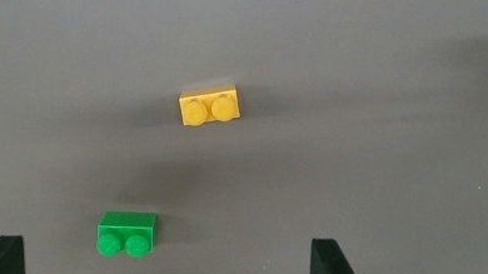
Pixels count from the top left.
<question>The yellow block at <212, 104> stays put; if you carried the green brick at <128, 232> there, would you move it right or left across the image?</question>
<answer>right</answer>
<question>Is a finger opening of 4.6 cm wide enough for the yellow block at <212, 104>? Return a boolean.</question>
<answer>true</answer>
<question>Do you think the green brick at <128, 232> is too wide for the gripper fingers if they open to 20 cm? Return a boolean.</question>
<answer>false</answer>
<question>Which way in the image, up or down, should the robot move the yellow block at <212, 104> to put it at the green brick at <128, 232>?</question>
<answer>down</answer>
